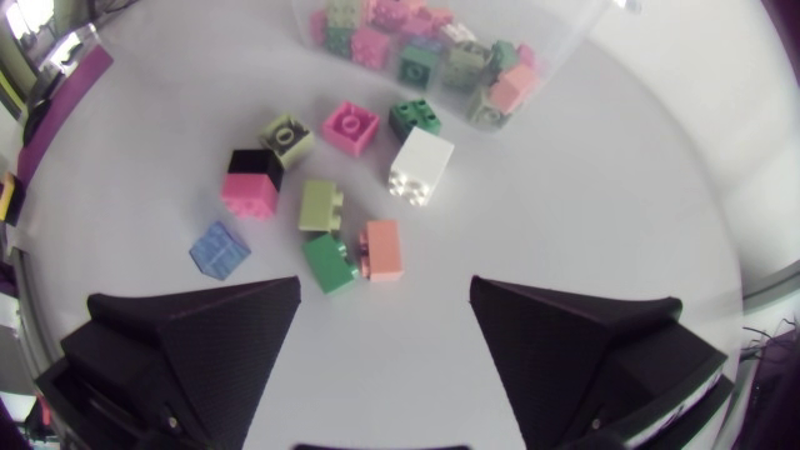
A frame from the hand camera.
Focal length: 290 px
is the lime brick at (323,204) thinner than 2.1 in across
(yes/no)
Yes.
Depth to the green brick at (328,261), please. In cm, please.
15.6 cm.
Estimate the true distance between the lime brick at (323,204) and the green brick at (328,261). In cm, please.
3.5 cm.
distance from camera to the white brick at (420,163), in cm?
18.5 cm.
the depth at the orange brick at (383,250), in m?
0.161 m.
